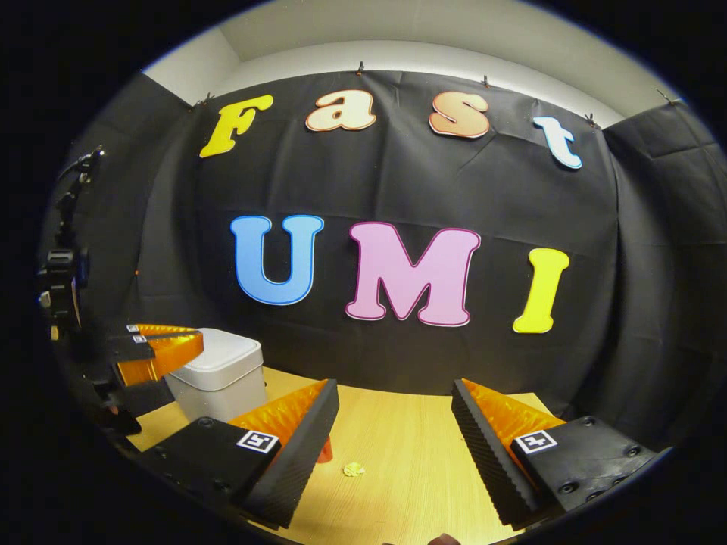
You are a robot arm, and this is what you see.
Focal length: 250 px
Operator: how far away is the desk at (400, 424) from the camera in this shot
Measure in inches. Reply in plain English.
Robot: The range from the camera to the desk at (400, 424) is 21.7 inches.
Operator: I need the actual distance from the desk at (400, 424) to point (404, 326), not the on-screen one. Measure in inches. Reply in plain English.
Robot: In the real scene, the desk at (400, 424) and point (404, 326) are separated by 13.1 inches, point to point.
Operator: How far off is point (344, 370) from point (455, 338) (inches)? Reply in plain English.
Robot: Measured in 3D, the distance from point (455, 338) to point (344, 370) is 15.2 inches.
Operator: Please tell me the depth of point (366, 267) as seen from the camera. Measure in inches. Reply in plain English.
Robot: The camera sees point (366, 267) at a depth of 27.0 inches.
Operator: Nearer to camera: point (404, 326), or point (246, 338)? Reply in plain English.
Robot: Point (404, 326) and point (246, 338) differ in depth, and the closer of them is point (246, 338).
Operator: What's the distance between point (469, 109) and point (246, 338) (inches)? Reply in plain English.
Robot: The distance of point (469, 109) from point (246, 338) is about 40.7 inches.
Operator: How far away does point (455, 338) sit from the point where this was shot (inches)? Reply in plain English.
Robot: Along the camera's viewing axis, point (455, 338) is 26.0 inches out.
